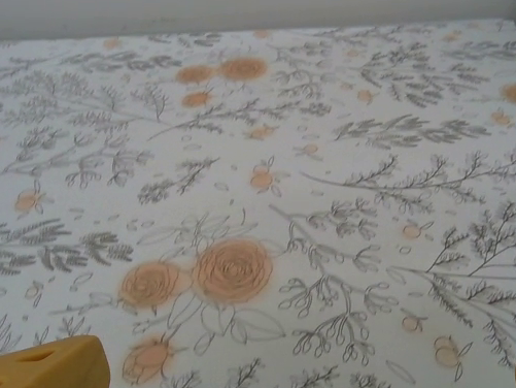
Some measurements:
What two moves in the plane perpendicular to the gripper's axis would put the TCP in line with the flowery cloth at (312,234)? The alignment correction needed for the flowery cloth at (312,234) in the gripper's frame is 0.1 centimetres right and 3.8 centimetres down.
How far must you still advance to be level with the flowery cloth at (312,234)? For the fingertips to be even with the flowery cloth at (312,234), the arm must advance 12.3 centimetres.
